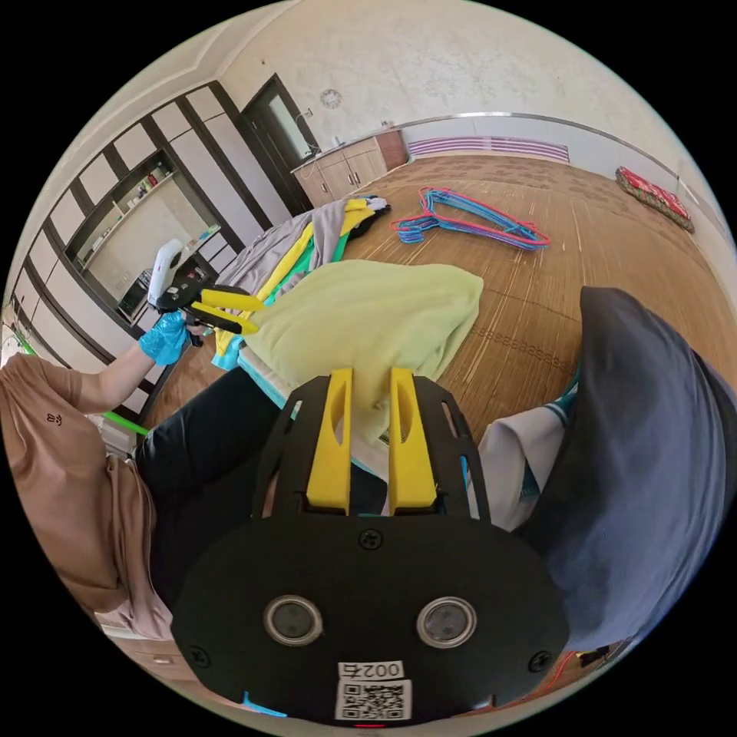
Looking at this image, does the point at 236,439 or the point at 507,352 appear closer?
the point at 507,352

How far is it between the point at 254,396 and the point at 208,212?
3324 millimetres

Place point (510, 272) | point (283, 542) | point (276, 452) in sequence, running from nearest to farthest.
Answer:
point (283, 542)
point (276, 452)
point (510, 272)

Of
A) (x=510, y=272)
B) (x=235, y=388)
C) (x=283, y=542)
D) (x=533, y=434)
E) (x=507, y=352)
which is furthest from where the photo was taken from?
(x=235, y=388)

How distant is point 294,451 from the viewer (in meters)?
0.072

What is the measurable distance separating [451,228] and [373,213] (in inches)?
11.61

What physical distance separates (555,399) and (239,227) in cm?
362.0

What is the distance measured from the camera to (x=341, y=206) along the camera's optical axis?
0.539m

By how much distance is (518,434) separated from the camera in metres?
0.160

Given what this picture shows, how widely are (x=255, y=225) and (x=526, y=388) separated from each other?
11.878 feet

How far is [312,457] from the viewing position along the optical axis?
0.071 m

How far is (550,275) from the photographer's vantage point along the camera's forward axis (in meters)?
0.294

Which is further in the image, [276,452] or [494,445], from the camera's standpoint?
[494,445]

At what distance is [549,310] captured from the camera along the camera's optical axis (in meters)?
0.265

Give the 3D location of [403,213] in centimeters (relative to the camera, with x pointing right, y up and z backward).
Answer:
(11.3, 55.0, -61.9)

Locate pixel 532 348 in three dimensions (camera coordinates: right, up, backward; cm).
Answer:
(22.4, 3.3, -24.7)

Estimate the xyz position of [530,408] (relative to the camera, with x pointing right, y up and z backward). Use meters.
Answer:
(0.193, -0.042, -0.214)

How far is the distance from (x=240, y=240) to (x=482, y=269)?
11.048ft

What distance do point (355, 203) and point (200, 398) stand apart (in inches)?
27.74

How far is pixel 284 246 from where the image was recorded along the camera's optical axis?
660 mm

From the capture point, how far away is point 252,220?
237.6 cm

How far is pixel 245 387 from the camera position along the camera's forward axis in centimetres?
43.5
